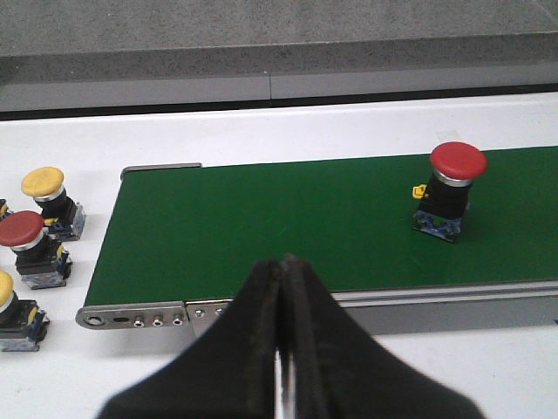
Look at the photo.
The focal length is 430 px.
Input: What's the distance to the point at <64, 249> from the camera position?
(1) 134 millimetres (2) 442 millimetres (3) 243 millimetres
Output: (2)
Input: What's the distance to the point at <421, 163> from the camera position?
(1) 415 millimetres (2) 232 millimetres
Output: (1)
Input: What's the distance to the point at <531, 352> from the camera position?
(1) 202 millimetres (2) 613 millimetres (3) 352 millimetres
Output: (3)
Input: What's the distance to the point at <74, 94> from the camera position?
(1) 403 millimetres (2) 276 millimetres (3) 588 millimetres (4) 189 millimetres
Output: (3)
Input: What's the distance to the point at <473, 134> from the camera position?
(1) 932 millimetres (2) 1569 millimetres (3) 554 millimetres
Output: (3)
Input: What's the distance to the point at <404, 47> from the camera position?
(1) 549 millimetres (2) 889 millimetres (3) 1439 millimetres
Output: (1)
